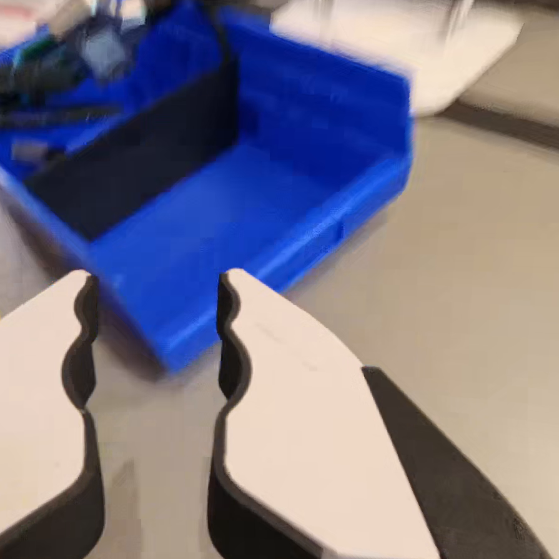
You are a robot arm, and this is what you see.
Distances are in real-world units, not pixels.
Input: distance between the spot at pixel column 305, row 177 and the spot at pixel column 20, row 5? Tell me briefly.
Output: They're about 57.6 cm apart.
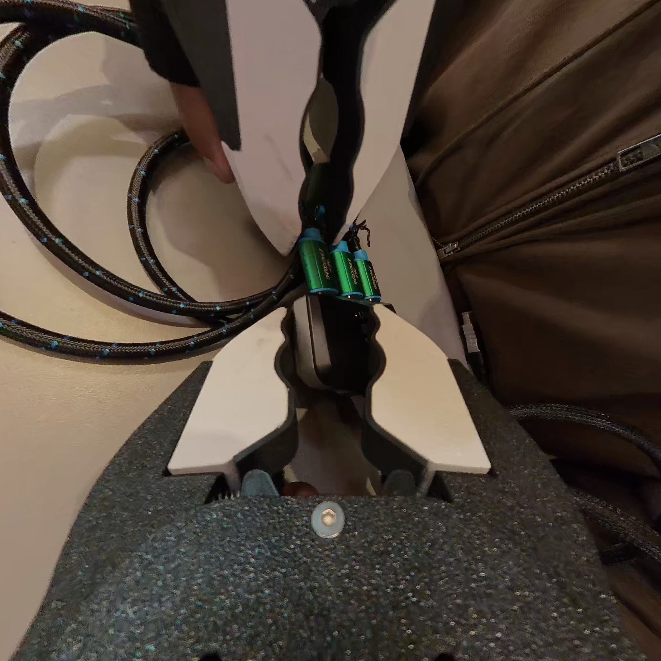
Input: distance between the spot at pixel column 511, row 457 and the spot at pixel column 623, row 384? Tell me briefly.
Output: They're about 16.3 cm apart.
